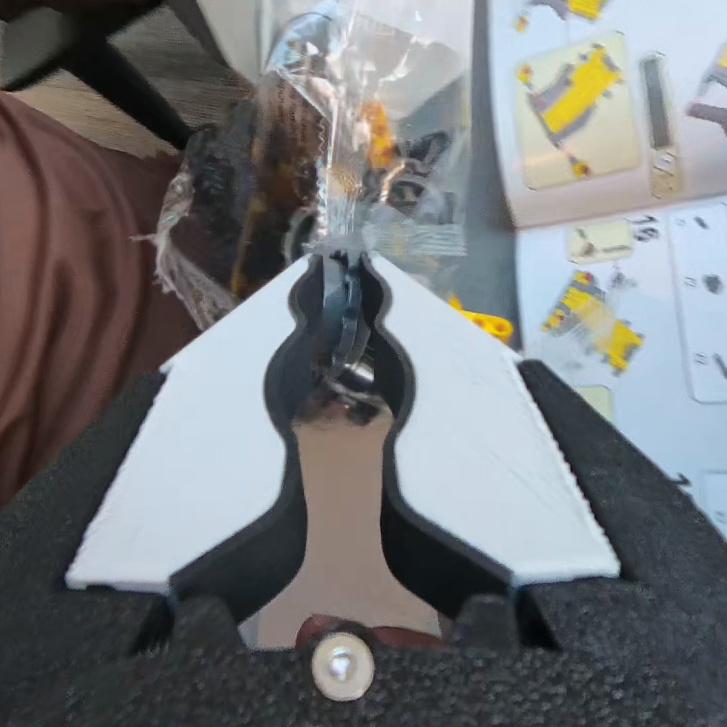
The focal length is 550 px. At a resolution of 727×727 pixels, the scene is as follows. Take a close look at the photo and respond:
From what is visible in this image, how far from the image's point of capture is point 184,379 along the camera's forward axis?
9.2 centimetres

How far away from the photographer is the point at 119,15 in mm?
395

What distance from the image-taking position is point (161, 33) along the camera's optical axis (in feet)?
4.52

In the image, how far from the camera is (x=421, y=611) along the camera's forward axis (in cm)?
23.6

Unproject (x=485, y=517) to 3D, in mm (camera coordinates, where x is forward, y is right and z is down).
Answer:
(73, 15, 19)

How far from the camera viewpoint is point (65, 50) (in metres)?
0.44

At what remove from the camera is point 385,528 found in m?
0.08

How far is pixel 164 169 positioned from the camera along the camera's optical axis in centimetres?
45.5

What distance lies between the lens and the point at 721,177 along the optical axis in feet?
0.61

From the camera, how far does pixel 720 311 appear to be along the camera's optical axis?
18.4cm
